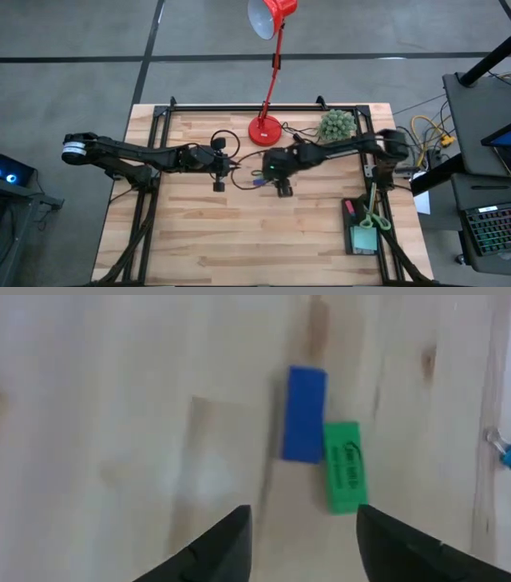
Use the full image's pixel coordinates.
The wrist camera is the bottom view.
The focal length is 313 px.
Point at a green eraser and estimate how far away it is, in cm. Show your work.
Location: (343, 467)
Opposite edges: (341, 422), (348, 513)
Span in the image = √((348 - 341)² + (513 - 422)²) = 91 px
True span ≈ 4.9 cm
Depth = focal length · true span / span in the image = 313 · 4.9 / 91 = 16.9 cm
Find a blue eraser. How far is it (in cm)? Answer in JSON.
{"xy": [305, 415], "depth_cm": 16.4}
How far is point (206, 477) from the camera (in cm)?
16.3
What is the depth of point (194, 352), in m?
0.17
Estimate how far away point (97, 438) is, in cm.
15.9
